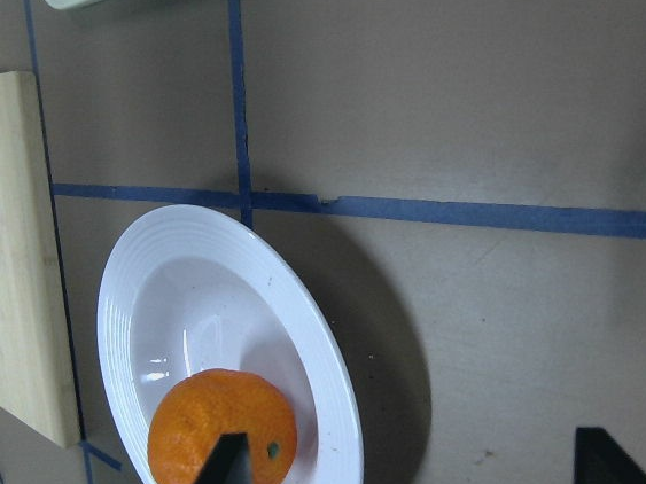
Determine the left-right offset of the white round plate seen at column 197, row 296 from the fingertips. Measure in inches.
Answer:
5 in to the left
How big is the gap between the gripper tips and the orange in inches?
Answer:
5 in
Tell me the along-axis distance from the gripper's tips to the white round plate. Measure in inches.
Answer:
7 in
